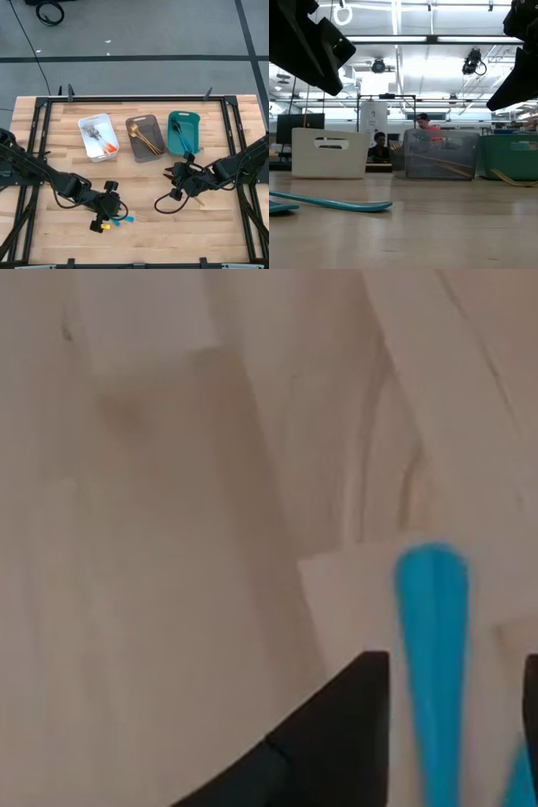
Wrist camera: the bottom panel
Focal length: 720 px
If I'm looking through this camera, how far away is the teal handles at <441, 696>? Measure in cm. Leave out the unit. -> 17.8
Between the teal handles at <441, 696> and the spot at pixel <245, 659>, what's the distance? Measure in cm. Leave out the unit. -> 5.2
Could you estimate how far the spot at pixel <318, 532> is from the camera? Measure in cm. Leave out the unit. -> 20.5
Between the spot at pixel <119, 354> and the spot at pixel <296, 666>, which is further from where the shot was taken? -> spot at pixel <119, 354>
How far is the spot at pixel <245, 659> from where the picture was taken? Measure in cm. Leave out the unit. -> 19.4
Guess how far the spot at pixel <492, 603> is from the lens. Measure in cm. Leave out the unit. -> 18.9
